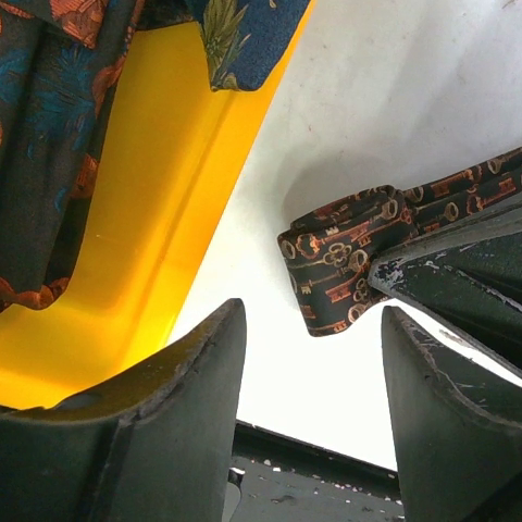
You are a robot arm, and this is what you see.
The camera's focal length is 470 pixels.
Input: Where's the yellow plastic tray at (16, 359) relative to the claw, left or right?
Output: Going by the photo, left.
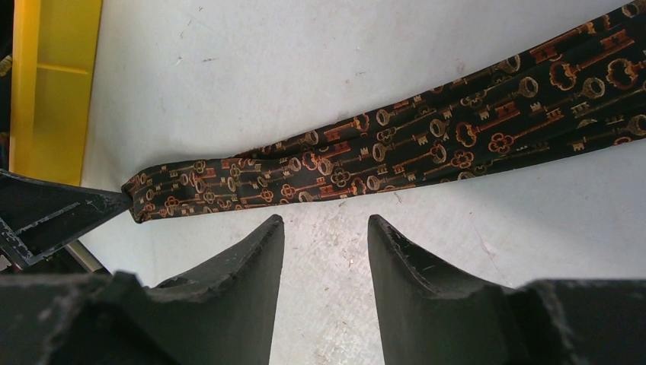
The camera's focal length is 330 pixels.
Input: Where's the fabric at (550, 106) relative to the claw, left or right?
Output: Going by the photo, right.
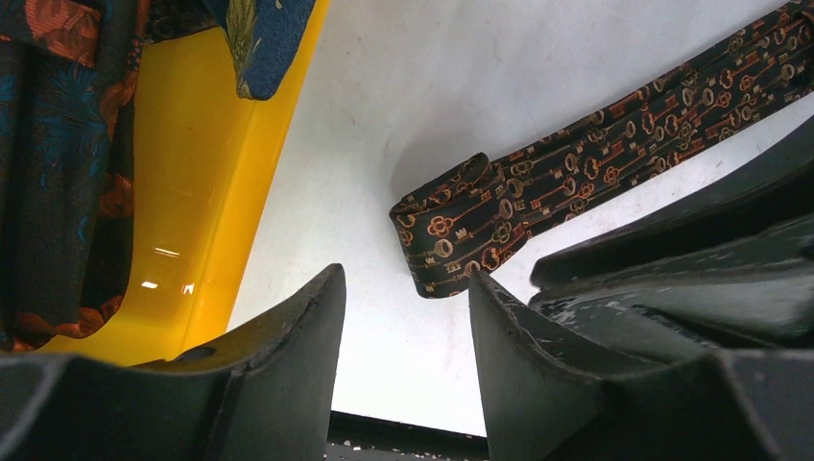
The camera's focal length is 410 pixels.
Input: Where's the yellow plastic tray at (210, 134) relative to the claw, left or right?
Output: Going by the photo, left.
